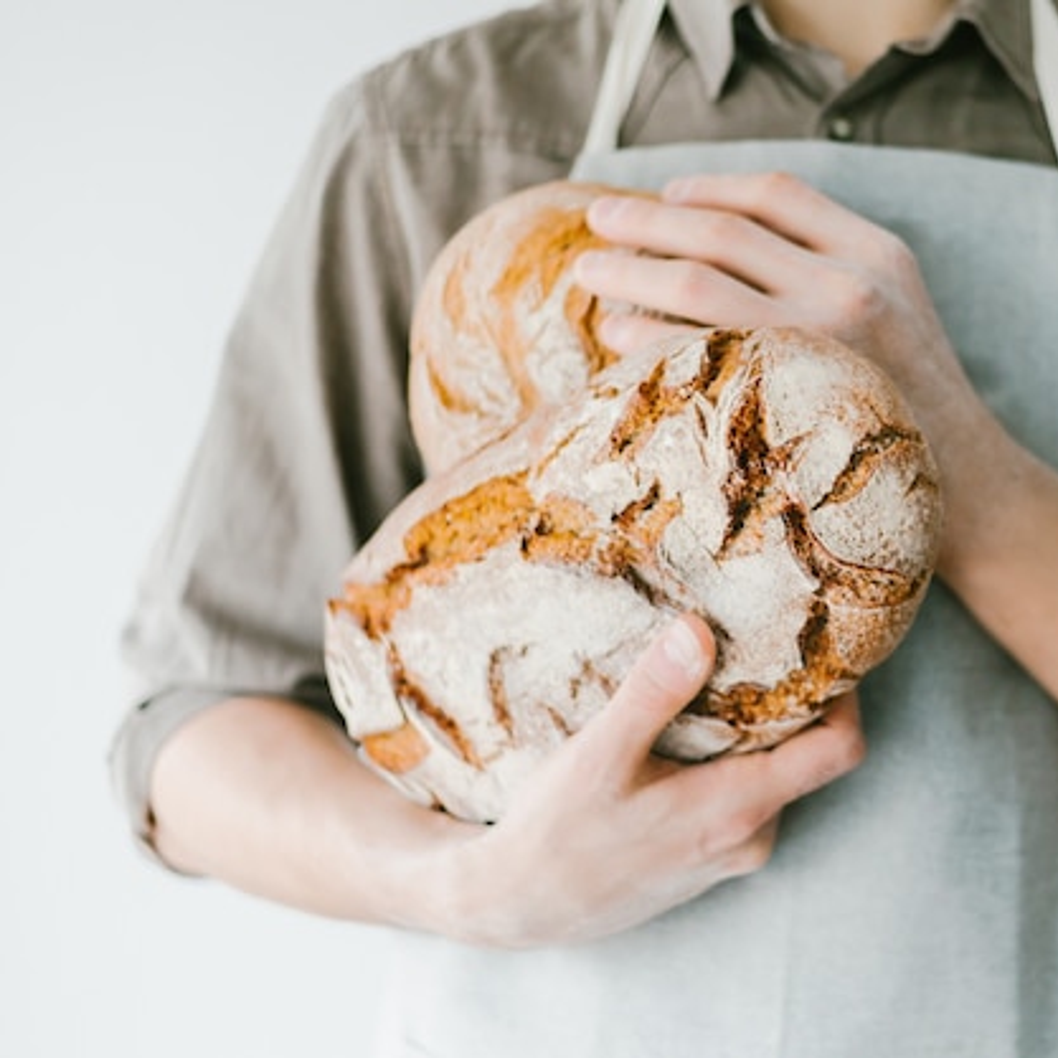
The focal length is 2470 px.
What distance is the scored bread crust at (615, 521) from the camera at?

About 97.2 cm.

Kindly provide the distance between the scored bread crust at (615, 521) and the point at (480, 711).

Close to 11.0 cm.

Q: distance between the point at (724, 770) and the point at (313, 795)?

Close to 22.6 cm.

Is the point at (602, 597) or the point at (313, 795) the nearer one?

The point at (602, 597) is the nearer one.

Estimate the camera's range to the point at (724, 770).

I'd say 103.9 cm.

